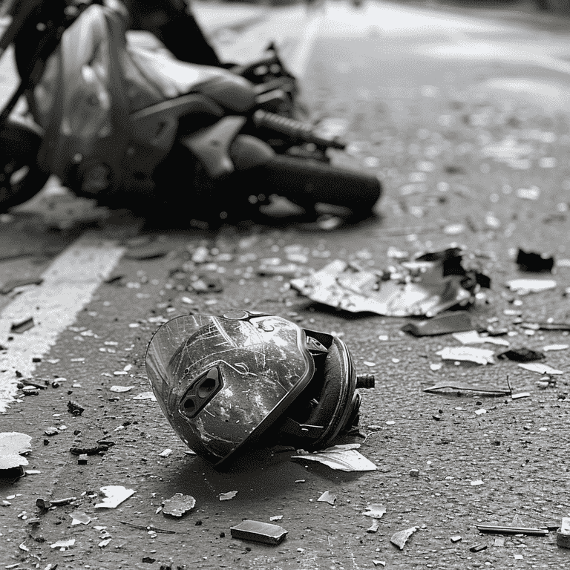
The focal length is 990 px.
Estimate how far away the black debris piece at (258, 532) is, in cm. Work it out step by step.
Endpoints: (230, 528), (286, 536)
Real size: about 14.1 cm
Size in pixels = sqrt((286 - 230)^2 + (536 - 528)^2) = 57 px
Depth = focal length * real size / size in pixels = 990 * 14.1 / 57 = 244.9 cm
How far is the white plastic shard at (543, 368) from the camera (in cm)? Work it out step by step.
Endpoints: (518, 363), (561, 374)
Real size: about 16.4 cm
Size in pixels = sqrt((561 - 518)^2 + (374 - 363)^2) = 44 px
Depth = focal length * real size / size in pixels = 990 * 16.4 / 44 = 369.0 cm
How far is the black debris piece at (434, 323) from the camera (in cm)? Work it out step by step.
Endpoints: (401, 330), (471, 319)
Real size: about 29.2 cm
Size in pixels = sqrt((471 - 401)^2 + (330 - 319)^2) = 71 px
Depth = focal length * real size / size in pixels = 990 * 29.2 / 71 = 407.2 cm
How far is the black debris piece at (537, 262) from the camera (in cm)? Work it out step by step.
Endpoints: (515, 258), (553, 267)
Real size: about 19.4 cm
Size in pixels = sqrt((553 - 515)^2 + (267 - 258)^2) = 39 px
Depth = focal length * real size / size in pixels = 990 * 19.4 / 39 = 492.5 cm
